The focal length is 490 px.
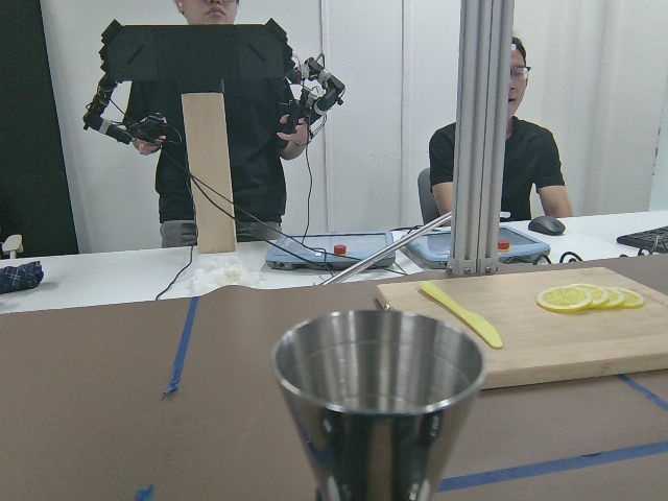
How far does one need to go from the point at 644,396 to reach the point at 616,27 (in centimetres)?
245.6

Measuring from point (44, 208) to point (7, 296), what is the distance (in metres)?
1.399

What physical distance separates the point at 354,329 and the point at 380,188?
100.71 inches

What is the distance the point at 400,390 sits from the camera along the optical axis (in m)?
0.135

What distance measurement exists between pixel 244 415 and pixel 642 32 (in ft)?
8.339

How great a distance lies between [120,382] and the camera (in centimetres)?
45.4

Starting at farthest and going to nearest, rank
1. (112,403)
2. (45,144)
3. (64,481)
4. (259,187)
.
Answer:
(45,144) > (259,187) > (112,403) > (64,481)

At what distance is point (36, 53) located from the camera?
6.691 ft

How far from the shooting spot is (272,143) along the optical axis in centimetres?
160.5

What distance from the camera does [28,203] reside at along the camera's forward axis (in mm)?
2162

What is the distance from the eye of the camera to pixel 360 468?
0.105 m

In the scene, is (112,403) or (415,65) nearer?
(112,403)

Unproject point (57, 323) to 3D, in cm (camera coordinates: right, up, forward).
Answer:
(-33.9, -8.5, 59.3)

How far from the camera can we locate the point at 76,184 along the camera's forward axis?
2312 millimetres

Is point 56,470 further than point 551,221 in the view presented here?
No

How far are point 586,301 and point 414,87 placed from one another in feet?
7.256

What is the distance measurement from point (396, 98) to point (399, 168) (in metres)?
0.364

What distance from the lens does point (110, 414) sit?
15.95 inches

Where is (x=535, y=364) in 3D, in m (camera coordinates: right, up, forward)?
(0.177, -0.098, 0.428)

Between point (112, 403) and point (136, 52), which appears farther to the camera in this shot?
point (136, 52)

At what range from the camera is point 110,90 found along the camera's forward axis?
1.193 meters

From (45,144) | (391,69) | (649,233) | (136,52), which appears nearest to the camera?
(136,52)

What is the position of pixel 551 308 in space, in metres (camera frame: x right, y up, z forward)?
(0.241, -0.061, 0.538)
